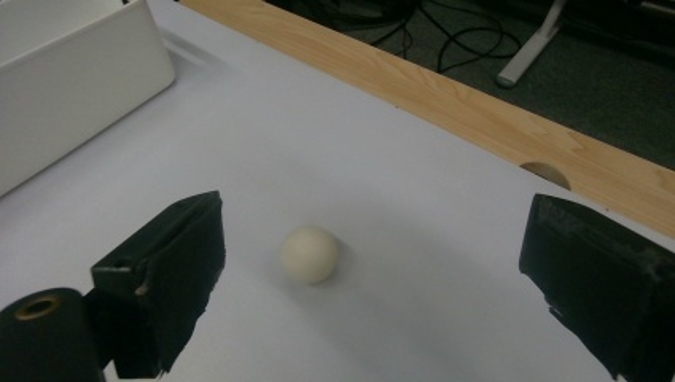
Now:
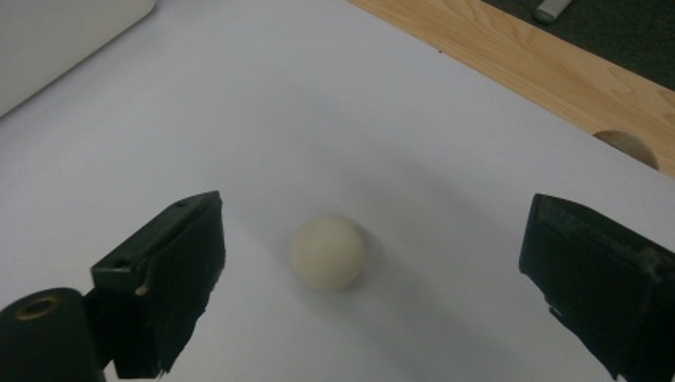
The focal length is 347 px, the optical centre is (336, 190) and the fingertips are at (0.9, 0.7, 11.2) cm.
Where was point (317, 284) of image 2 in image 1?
[300, 279]
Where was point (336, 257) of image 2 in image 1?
[315, 252]
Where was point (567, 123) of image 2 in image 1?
[497, 157]
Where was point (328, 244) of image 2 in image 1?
[308, 243]
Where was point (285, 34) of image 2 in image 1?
[275, 99]
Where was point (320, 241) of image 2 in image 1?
[302, 241]
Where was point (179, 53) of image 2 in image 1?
[190, 115]
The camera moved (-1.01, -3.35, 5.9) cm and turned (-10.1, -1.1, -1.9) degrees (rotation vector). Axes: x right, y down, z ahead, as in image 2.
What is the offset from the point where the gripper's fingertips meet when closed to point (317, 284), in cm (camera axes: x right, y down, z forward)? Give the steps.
In image 1: (300, 279)
Lens distortion: small
Corrected for the turn = (300, 279) rotated by (10.1, 1.1, 1.9) degrees = (306, 215)
Disparity in y = 215 - 284 = -69 px
Pixels from centre = 215 - 190 = 25 px
Depth = (focal length * move down - pixels from centre * move ahead) / disparity = (347 * (-3.35) - 25 * 5.9) / (-69) = (-1162.45 - 147.5) / (-69) = -1309.95 / (-69) = 19.0 cm
Right of the camera = (x - centre x) * depth / focal length = (317 - 336) * 19.0 / 347 = -1.0 cm
Down from the camera = (y - centre y) * depth / focal length = (284 - 190) * 19.0 / 347 = 5.1 cm
From the fingertips = (right, down, depth) - fingertips = (-1.0, 5.1, 19.0) - (0.9, 0.7, 11.2) = (-1.9, 4.4, 7.8) cm
If I closed now, would that point be between the fingertips? no
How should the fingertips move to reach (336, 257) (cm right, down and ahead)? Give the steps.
In image 1: (315, 252)
Lens distortion: small
Corrected for the turn = (315, 252) rotated by (10.1, 1.1, 1.9) degrees = (321, 190)
Disparity in y = 190 - 257 = -67 px
Pixels from centre = 190 - 190 = 0 px
Depth = (focal length * move down - pixels from centre * move ahead) / disparity = (347 * (-3.35) - 0 * 5.9) / (-67) = (-1162.45 - 0) / (-67) = -1162.45 / (-67) = 17.4 cm
Right of the camera = (x - centre x) * depth / focal length = (336 - 336) * 17.4 / 347 = 0.0 cm
Down from the camera = (y - centre y) * depth / focal length = (257 - 190) * 17.4 / 347 = 3.4 cm
From the fingertips = (right, down, depth) - fingertips = (0.0, 3.4, 17.4) - (0.9, 0.7, 11.2) = (-0.9, 2.7, 6.2) cm
If I closed now, would that point be between the fingertips? no
